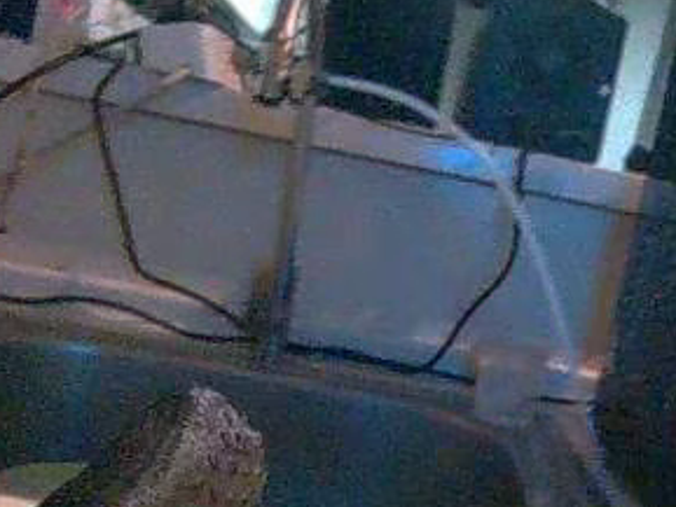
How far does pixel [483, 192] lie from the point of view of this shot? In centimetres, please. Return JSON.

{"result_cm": 88.0}

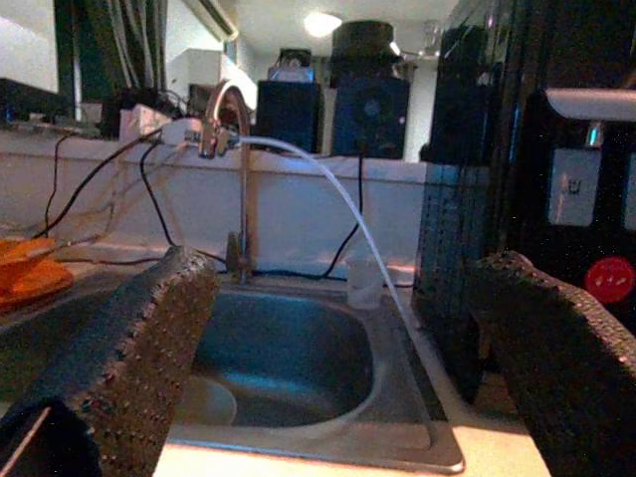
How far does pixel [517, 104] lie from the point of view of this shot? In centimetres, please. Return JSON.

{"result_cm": 33.0}

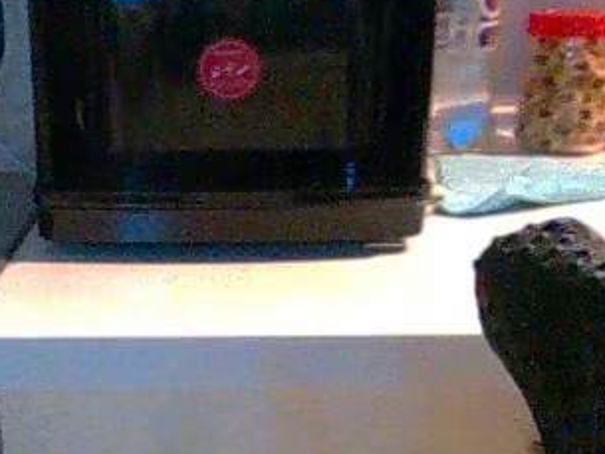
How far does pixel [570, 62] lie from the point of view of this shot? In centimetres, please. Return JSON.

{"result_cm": 84.7}

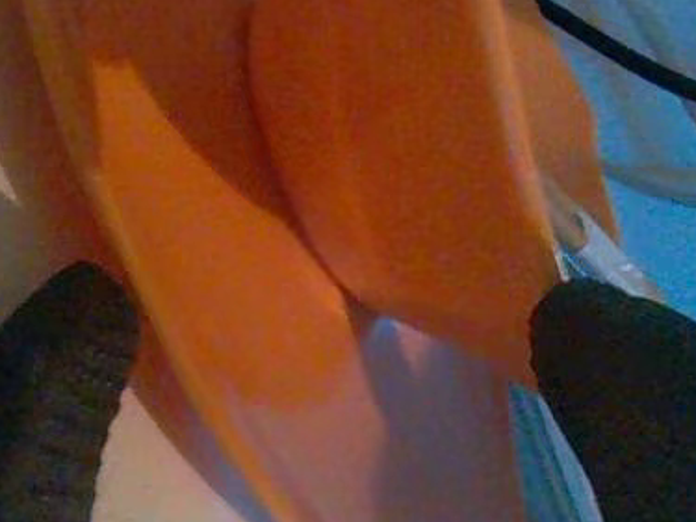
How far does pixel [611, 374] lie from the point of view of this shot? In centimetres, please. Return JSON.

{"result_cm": 8.9}

